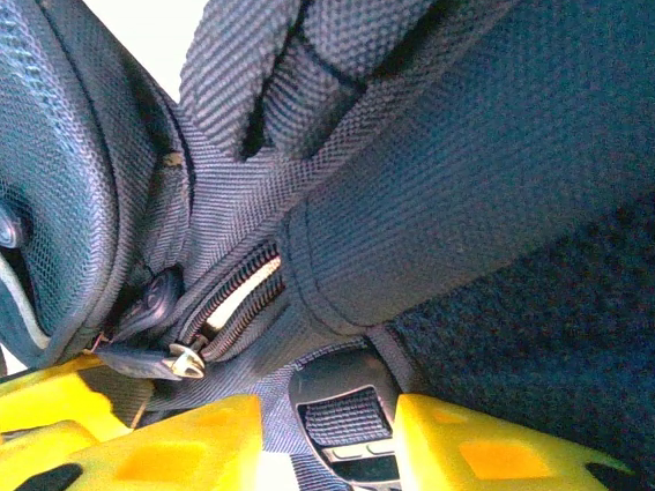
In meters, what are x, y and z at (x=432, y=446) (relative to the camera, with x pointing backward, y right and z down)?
(-0.068, 0.016, 0.031)

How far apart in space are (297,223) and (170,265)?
0.150 feet

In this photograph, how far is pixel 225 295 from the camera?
10.4cm

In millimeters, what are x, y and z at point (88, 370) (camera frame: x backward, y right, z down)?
(-137, -73, 38)

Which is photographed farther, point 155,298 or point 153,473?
point 155,298

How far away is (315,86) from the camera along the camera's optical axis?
0.208ft

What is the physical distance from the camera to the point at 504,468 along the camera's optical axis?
70 millimetres

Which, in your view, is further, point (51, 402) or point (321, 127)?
point (51, 402)

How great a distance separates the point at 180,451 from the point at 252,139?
0.051 meters

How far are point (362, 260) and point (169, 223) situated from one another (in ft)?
0.179

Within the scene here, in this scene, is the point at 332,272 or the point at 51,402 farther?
the point at 51,402

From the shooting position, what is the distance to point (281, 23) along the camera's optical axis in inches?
2.31

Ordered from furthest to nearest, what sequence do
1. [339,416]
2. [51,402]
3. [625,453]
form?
[51,402] > [339,416] > [625,453]

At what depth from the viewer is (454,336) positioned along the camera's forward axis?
81mm

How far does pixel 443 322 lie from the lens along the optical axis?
0.081 metres

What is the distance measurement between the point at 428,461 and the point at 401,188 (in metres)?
0.042

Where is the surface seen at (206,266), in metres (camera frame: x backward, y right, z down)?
(-0.105, -0.028, 0.005)

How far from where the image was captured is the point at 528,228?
5.9cm

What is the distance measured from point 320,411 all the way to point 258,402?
2.4 centimetres

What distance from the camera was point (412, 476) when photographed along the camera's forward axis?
0.080 metres

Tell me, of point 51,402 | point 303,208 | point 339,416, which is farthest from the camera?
point 51,402

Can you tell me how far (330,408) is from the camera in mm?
105

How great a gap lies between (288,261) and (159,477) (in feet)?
0.138
